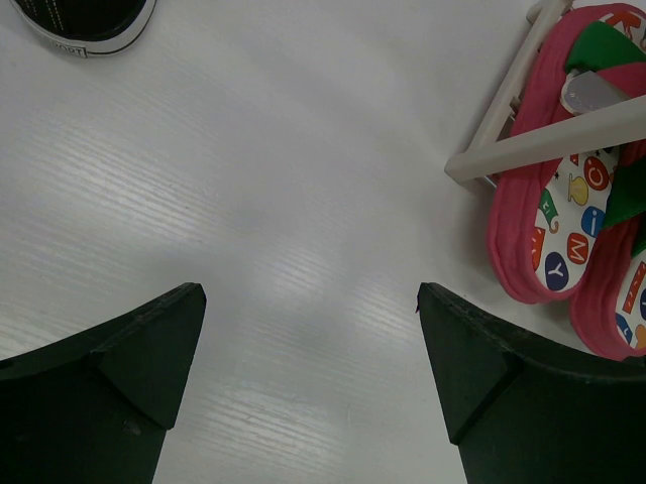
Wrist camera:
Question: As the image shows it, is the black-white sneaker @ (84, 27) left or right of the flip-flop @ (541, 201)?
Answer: left

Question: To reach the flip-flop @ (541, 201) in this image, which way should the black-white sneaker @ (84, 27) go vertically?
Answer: down

